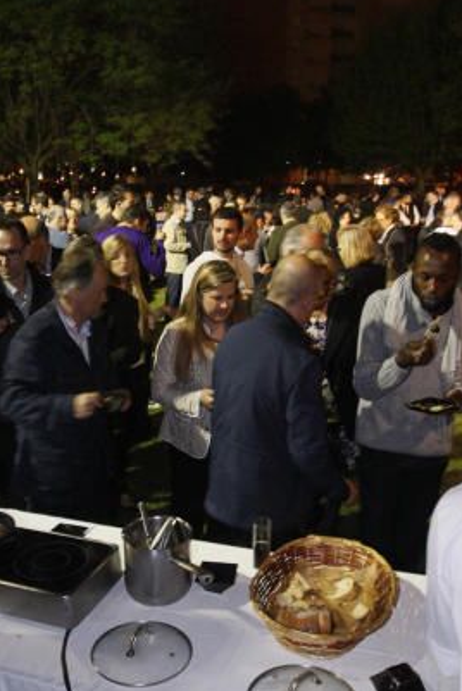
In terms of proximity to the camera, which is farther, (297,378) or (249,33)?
(249,33)

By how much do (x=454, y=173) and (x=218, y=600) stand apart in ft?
151

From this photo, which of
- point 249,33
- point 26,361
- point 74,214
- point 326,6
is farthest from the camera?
point 326,6

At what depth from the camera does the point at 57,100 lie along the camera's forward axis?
25872mm

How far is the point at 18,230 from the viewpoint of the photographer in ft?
16.0

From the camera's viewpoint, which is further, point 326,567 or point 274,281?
point 274,281

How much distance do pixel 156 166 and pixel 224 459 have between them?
136 feet

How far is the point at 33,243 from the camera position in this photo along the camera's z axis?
258 inches

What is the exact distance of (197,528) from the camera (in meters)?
4.79

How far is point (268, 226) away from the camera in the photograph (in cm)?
1432

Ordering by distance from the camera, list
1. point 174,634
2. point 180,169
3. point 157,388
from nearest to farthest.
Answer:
point 174,634, point 157,388, point 180,169

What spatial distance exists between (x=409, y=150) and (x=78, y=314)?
40.1 meters

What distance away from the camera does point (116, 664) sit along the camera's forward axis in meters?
2.28

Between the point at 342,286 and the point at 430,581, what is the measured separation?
415cm

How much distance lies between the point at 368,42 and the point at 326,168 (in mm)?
15835

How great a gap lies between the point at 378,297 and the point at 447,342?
470 mm

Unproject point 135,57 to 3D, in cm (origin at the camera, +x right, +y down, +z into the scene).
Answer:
(-347, -1038, 2519)

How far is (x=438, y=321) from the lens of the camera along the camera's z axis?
389cm

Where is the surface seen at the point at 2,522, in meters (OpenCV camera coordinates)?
(-0.96, 0.75, 2.85)

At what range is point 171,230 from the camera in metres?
10.5

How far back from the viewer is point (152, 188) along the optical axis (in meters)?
42.3

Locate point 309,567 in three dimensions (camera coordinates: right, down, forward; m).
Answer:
(0.30, 0.86, 2.64)
